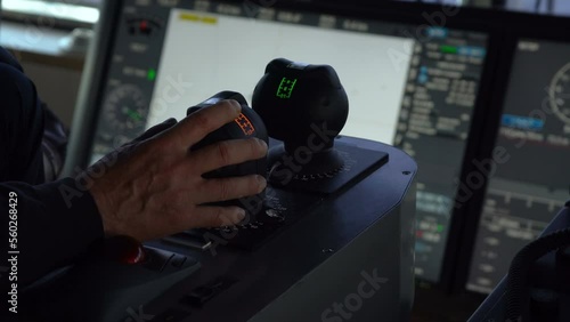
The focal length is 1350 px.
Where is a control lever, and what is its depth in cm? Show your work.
Pixel: (301, 119)
Edges: (296, 63), (307, 179)
Apparent size = sqrt((307 - 296)**2 + (179 - 63)**2) = 117 px
True size ~ 14.0 cm
Distance = focal length * true size / apparent size = 1350 * 14.0 / 117 = 161.5 cm
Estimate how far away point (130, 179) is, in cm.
150.3
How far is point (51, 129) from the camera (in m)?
2.408
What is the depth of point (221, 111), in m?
1.440
